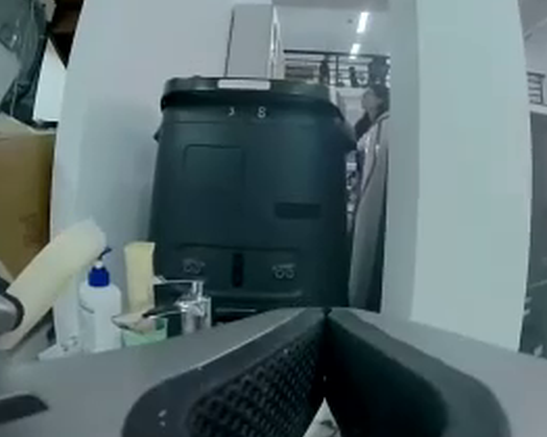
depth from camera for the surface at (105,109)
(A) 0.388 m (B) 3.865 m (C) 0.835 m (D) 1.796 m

(C) 0.835 m

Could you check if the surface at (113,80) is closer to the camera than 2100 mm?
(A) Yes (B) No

(A) Yes

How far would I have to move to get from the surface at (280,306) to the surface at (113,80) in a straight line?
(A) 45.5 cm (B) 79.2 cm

(B) 79.2 cm

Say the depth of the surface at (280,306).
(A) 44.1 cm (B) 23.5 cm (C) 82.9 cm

(C) 82.9 cm

